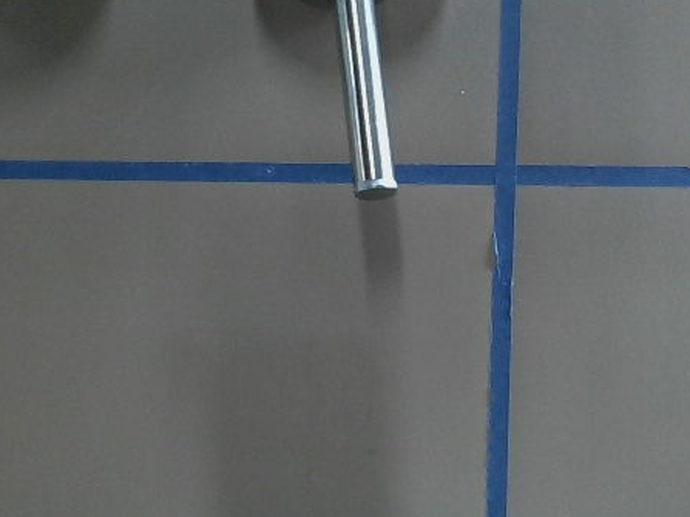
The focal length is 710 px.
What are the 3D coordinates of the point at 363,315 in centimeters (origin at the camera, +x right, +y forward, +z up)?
(0.9, 35.3, -2.8)

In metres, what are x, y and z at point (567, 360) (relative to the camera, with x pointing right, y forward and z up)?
(0.107, 0.337, -0.049)

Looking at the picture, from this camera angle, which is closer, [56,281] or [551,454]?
[551,454]

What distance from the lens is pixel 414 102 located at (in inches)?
14.02

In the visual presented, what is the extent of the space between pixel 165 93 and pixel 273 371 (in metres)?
0.15

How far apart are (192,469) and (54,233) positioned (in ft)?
0.46

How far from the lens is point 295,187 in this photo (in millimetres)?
363

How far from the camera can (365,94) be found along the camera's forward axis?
308 millimetres

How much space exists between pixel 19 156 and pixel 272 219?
13.7 centimetres

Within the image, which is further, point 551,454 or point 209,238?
point 209,238

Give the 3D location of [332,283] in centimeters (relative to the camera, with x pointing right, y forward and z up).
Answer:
(-0.6, 35.7, -1.2)

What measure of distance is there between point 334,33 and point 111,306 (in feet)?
0.58

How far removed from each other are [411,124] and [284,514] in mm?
204

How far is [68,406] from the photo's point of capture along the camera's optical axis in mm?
373

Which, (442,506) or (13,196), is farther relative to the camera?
(13,196)

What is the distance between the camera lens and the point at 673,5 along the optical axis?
0.34m

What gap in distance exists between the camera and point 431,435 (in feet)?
1.13

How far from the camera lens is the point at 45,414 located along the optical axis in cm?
37.4

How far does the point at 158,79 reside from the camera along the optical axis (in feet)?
1.24

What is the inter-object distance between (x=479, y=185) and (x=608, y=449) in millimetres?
142

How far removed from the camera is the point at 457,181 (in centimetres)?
35.0
